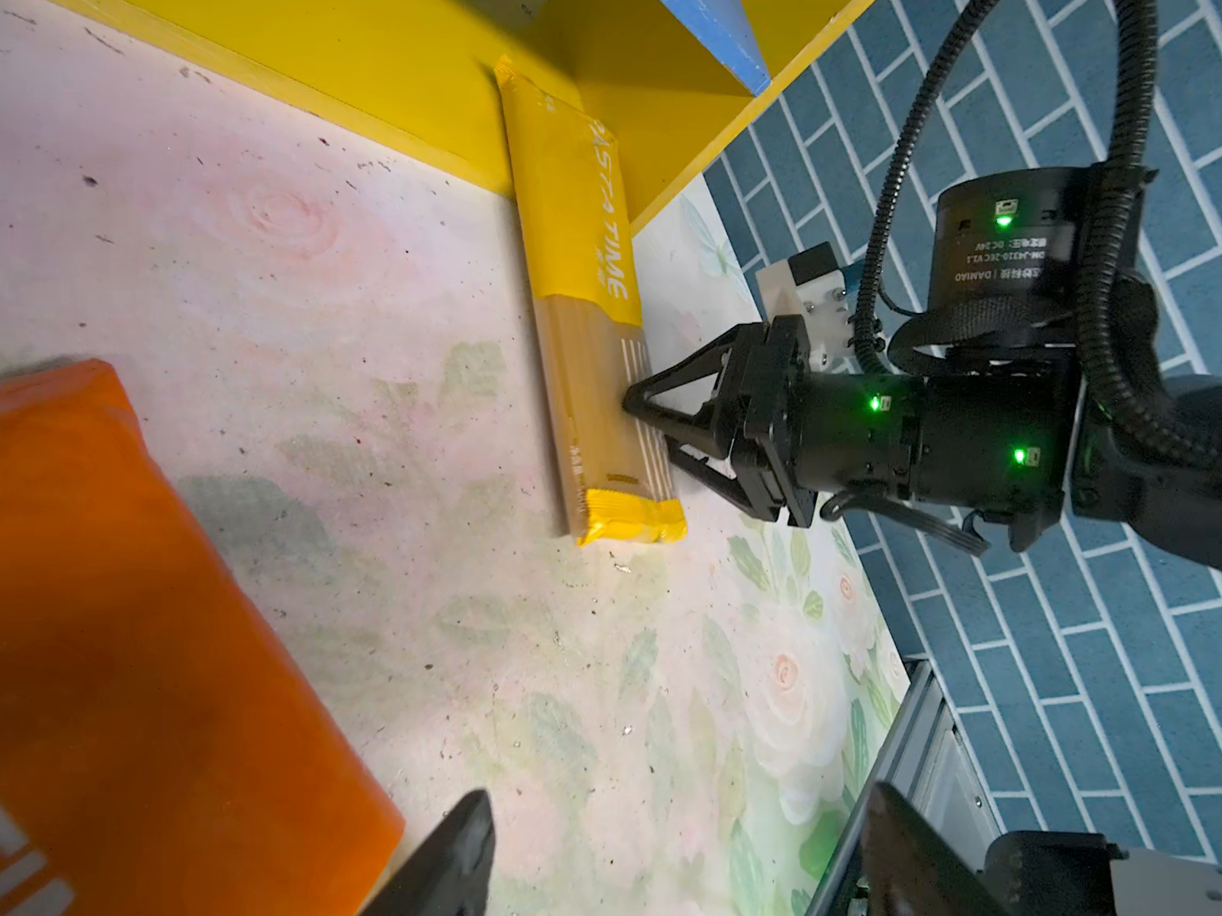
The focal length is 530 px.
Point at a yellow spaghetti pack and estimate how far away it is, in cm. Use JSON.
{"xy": [566, 171], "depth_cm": 32.2}
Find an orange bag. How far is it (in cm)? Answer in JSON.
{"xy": [152, 784], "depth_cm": 11.8}
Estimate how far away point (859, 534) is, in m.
0.629
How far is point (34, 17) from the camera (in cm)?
18.4
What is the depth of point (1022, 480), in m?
0.202
